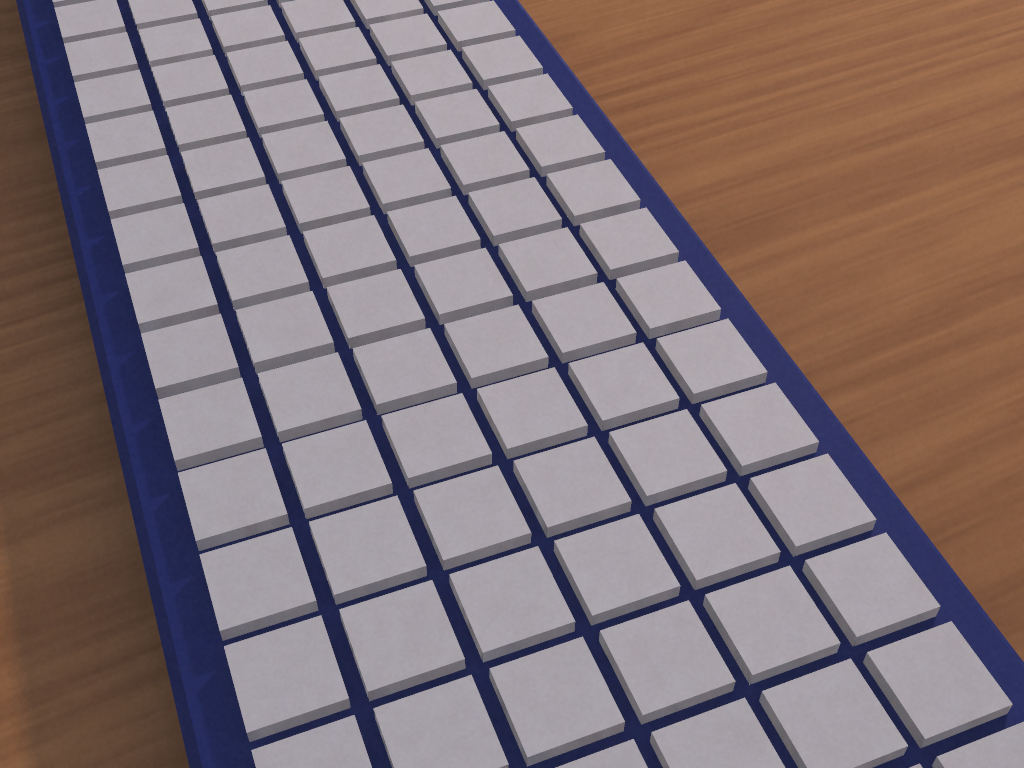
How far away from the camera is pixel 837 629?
0.663 ft

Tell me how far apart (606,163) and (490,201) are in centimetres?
3.0

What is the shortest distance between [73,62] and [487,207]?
120mm

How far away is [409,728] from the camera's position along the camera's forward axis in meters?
0.186

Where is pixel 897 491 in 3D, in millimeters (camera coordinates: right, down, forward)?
(75, 21, 240)

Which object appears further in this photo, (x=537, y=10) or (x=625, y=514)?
(x=537, y=10)

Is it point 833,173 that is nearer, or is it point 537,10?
point 833,173

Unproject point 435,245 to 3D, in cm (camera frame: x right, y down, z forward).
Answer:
(-1.6, -3.0, 26.3)

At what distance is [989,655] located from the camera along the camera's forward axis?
0.199 metres

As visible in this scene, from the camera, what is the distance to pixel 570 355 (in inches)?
9.55

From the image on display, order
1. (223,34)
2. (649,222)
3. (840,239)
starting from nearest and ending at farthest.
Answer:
(649,222) < (840,239) < (223,34)

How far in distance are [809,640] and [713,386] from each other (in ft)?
0.185

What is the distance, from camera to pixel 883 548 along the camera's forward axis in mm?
209

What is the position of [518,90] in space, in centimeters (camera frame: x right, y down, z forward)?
(0.2, -7.2, 30.3)

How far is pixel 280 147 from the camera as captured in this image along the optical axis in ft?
0.940

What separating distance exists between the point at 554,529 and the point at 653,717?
0.125 feet

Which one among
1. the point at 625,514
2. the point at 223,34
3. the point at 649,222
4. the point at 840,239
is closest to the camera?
the point at 625,514

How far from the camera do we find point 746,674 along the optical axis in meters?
0.195

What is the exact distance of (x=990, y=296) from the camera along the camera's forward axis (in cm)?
27.8

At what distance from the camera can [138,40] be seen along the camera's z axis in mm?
323

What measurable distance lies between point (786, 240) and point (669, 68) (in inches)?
3.01

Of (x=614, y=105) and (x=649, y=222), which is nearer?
(x=649, y=222)

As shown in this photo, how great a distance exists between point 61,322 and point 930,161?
214mm
